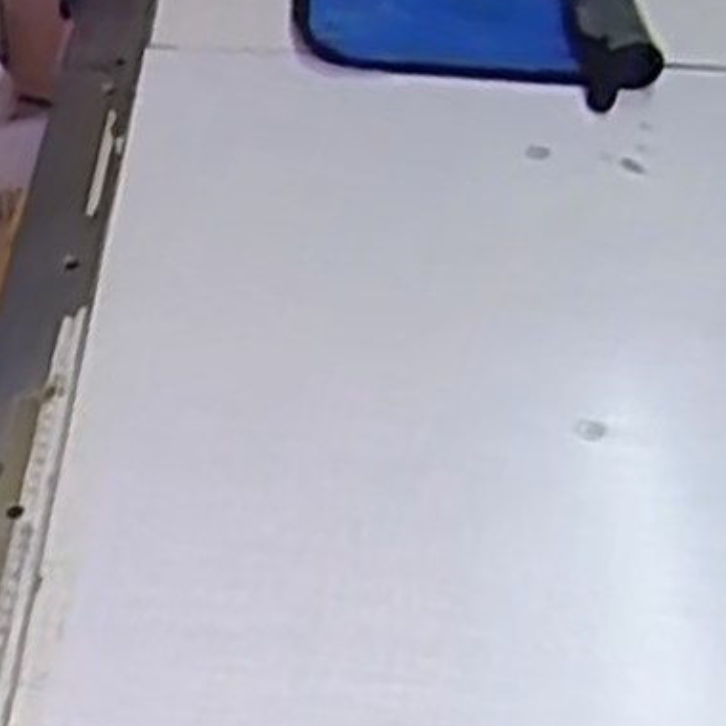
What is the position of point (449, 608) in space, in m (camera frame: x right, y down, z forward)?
(0.036, 0.102, 0.630)

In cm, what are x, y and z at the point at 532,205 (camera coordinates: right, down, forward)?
(9.9, -9.3, 91.2)

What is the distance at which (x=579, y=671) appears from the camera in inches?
23.98

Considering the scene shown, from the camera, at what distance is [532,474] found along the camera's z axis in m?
0.71

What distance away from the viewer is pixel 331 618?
2.030 ft

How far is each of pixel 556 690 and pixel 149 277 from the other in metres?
0.38

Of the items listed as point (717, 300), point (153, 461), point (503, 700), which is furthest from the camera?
point (717, 300)

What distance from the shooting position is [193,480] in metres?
0.68

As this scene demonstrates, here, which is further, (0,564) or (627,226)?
(627,226)

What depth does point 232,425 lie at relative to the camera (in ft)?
2.35

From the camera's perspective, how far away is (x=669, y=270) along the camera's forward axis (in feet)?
2.85

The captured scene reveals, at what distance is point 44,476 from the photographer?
0.66 meters

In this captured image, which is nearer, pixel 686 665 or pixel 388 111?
pixel 686 665

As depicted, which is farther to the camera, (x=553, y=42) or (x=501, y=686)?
(x=553, y=42)

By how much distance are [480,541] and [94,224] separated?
29.9 cm

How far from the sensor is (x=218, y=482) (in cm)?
67.8

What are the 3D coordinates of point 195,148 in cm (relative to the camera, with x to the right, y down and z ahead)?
(-10.9, -14.0, 99.3)

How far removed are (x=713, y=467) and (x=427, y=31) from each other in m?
0.47

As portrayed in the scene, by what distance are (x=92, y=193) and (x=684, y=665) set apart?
0.42m

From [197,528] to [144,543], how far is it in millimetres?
25

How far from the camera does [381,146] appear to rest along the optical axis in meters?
0.97

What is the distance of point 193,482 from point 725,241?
0.38 metres

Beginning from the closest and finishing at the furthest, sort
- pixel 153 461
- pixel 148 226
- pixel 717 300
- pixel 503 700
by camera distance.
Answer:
pixel 503 700, pixel 153 461, pixel 717 300, pixel 148 226
